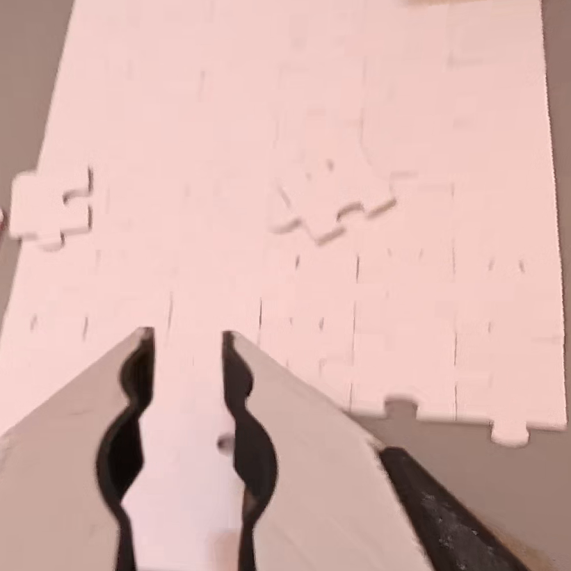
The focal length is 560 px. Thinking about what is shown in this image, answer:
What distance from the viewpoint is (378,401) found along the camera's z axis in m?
0.18

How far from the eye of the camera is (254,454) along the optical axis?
10.2 cm

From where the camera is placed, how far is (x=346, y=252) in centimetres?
20.6

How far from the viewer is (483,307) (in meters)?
0.20

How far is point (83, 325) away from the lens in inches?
7.66

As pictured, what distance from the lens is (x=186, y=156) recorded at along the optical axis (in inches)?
8.95

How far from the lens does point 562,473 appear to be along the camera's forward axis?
171 mm
